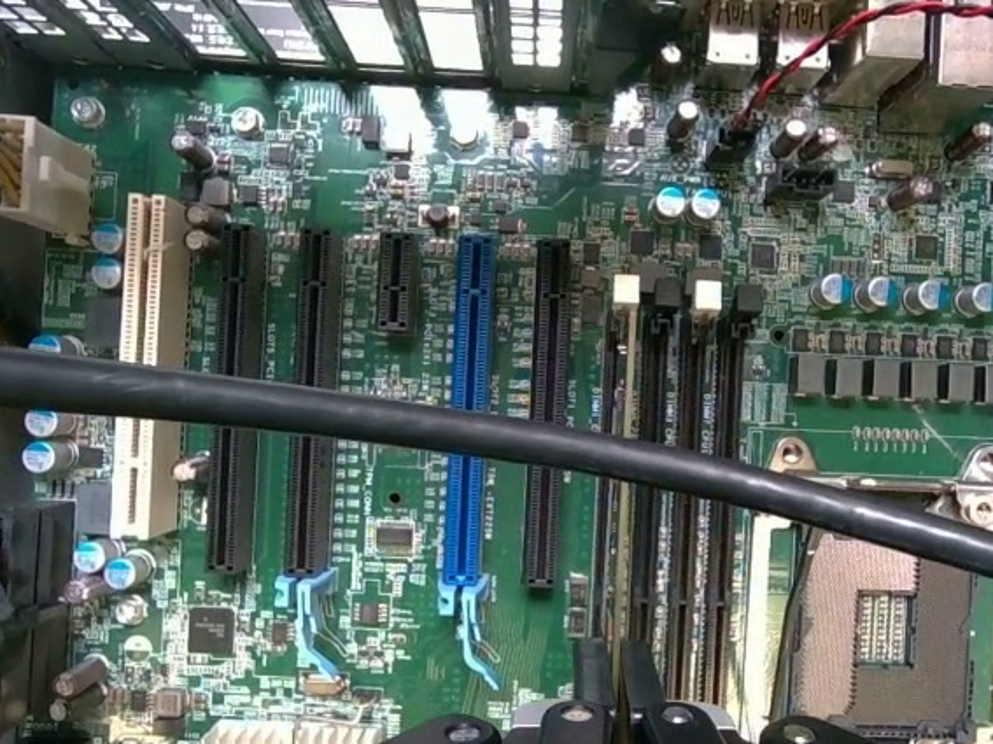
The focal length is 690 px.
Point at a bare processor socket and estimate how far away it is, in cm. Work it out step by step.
Pixel: (894, 620)
Edges: (797, 622), (968, 661)
Apparent span = √((968 - 797)² + (661 - 622)²) = 175 px
Physical span ≈ 5.0 cm
Depth = focal length × physical span / apparent span = 690 × 5.0 / 175 = 19.7 cm
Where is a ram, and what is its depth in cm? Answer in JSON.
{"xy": [610, 499], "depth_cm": 18.8}
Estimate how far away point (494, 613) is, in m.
0.19
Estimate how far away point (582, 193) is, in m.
0.19
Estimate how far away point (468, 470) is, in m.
0.18
